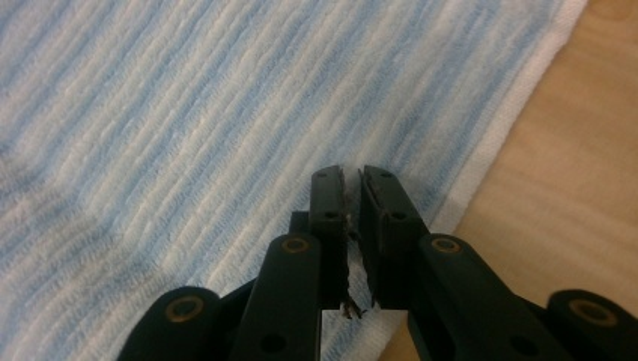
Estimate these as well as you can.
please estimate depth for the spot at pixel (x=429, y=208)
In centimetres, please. 11.2cm
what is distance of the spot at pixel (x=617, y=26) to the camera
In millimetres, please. 112mm
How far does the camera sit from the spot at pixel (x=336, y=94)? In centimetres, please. 12.1cm
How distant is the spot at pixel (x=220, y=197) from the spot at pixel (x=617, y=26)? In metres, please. 0.152m
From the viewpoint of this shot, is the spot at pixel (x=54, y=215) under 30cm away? yes
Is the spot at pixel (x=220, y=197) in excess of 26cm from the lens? no
